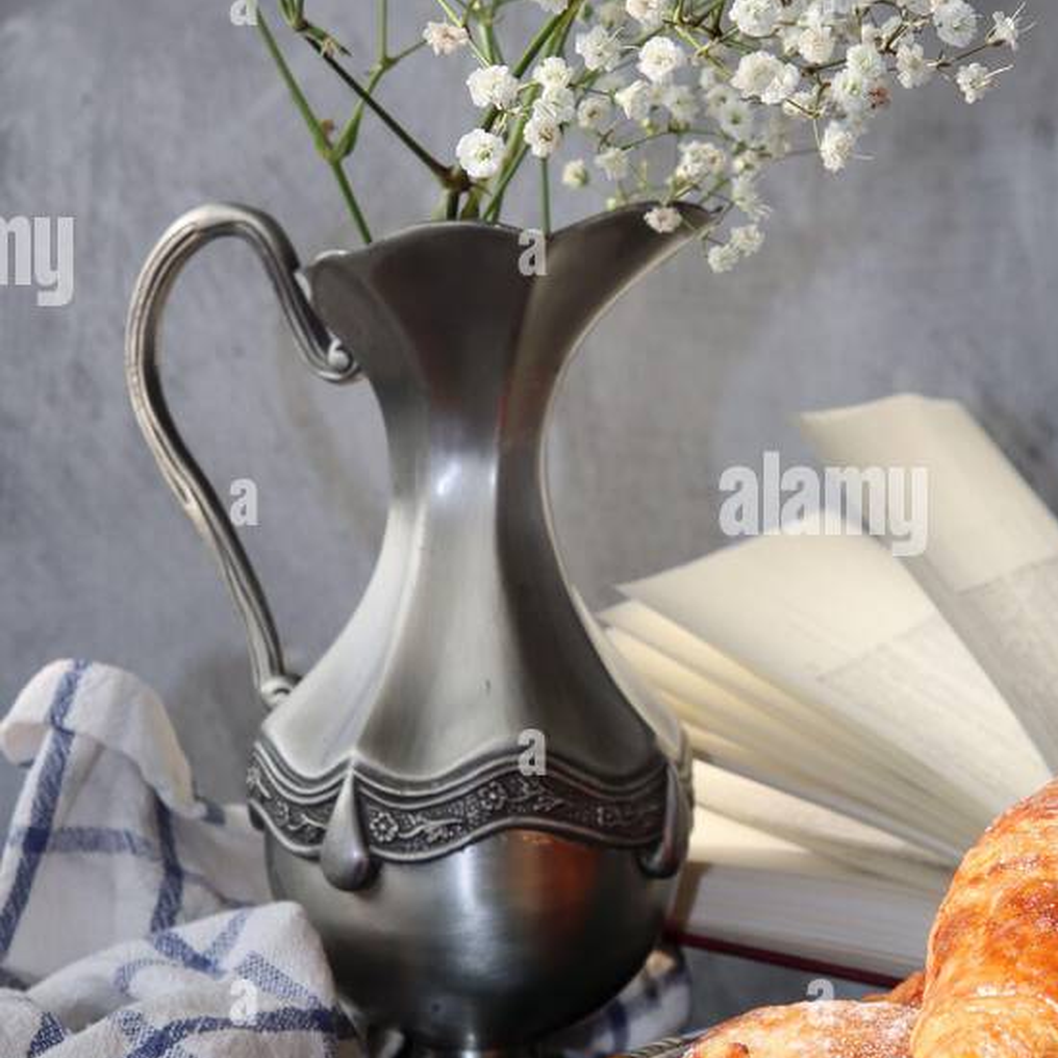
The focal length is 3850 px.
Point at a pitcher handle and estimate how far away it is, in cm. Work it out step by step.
Pixel: (164, 418)
Endpoints: (206, 204), (266, 703)
Apparent size = √((266 − 206)² + (703 − 204)²) = 503 px
Actual size ≈ 12.7 cm
Depth = focal length × actual size ÷ apparent size = 3850 × 12.7 ÷ 503 = 97.2 cm
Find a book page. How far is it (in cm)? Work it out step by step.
Pixel: (856, 656)
Endpoints: (695, 560), (1037, 780)
Apparent size = √((1037 − 695)² + (780 − 560)²) = 407 px
Actual size ≈ 11.4 cm
Depth = focal length × actual size ÷ apparent size = 3850 × 11.4 ÷ 407 = 107.8 cm
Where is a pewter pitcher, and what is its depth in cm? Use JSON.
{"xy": [447, 678], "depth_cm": 92.6}
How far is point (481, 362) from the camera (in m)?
0.935
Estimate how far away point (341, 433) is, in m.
1.184
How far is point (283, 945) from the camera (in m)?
0.910
